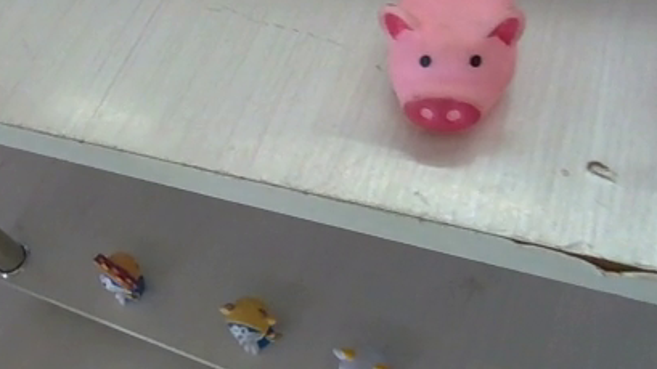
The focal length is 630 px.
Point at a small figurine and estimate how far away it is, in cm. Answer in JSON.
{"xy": [253, 328], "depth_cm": 40.8}
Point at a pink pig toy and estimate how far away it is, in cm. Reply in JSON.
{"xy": [457, 26], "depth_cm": 14.5}
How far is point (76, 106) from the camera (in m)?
0.198
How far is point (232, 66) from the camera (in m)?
0.191
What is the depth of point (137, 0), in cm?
21.8
